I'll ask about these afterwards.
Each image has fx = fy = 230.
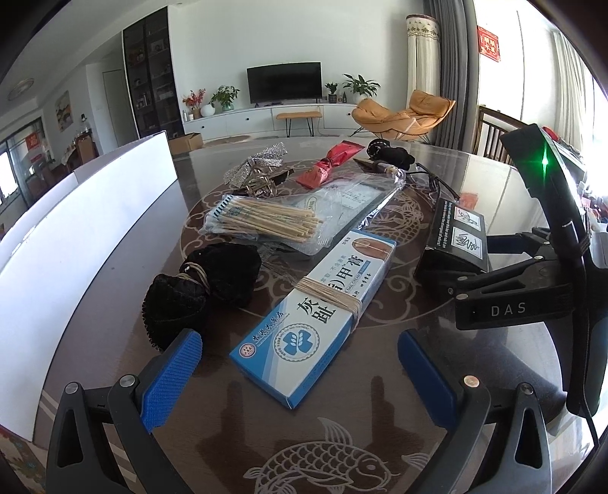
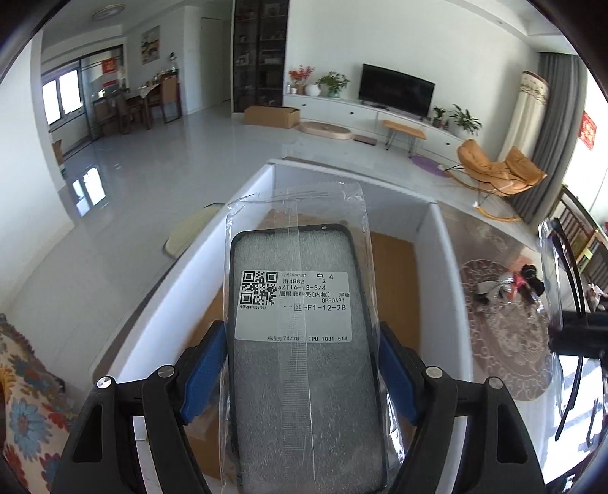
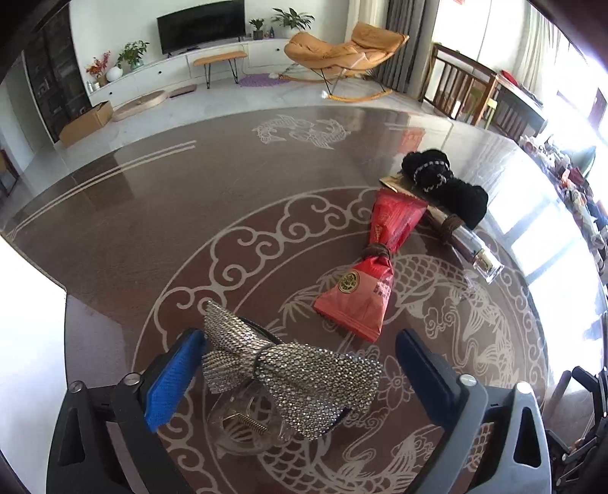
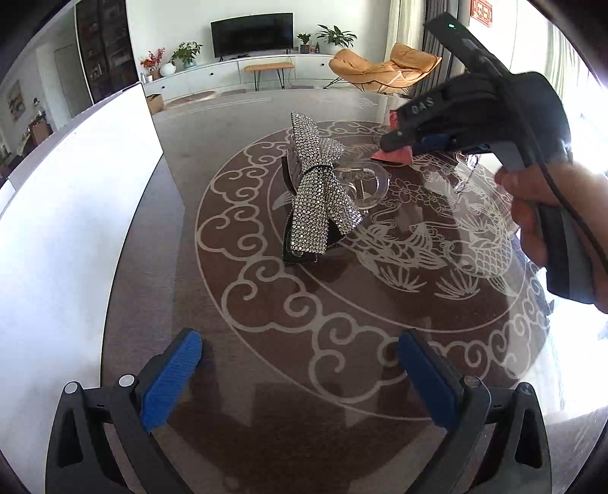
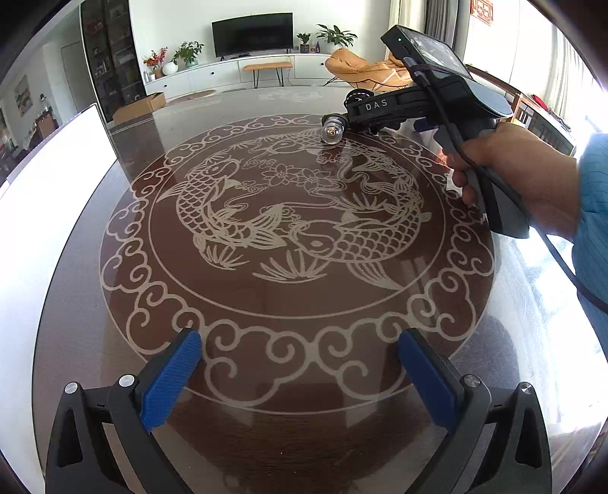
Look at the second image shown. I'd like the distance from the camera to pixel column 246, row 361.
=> Around 4.0 inches
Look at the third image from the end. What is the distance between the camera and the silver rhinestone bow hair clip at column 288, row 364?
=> Around 3.6 inches
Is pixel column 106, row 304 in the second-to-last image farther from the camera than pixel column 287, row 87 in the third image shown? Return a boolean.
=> False
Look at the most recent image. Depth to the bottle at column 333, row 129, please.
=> Around 8.4 inches
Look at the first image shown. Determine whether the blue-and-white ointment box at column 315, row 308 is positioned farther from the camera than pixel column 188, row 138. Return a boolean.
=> False
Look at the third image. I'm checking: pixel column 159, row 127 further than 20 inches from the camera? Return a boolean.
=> True
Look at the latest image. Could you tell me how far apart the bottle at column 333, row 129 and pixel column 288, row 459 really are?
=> Around 10.6 inches
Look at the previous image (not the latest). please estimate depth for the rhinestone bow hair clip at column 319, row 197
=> Around 4.7 inches
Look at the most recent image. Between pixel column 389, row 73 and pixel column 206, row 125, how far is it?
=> Around 63.5 inches
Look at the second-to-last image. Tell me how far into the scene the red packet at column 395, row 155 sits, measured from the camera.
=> Around 7.7 inches
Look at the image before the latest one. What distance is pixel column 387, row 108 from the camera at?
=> Around 12.8 inches
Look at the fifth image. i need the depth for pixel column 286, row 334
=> Around 4.7 inches
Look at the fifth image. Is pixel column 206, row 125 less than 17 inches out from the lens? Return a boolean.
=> True
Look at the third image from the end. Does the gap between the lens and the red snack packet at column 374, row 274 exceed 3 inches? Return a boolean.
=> True
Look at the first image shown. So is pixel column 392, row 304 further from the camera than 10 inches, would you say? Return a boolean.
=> False
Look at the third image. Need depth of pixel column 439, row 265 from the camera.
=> Around 6.5 inches
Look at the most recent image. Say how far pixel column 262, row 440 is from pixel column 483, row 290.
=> Around 6.6 inches
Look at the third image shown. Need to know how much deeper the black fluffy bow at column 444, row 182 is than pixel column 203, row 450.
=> Around 2.9 inches
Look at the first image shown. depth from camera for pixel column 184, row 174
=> Around 16.3 inches
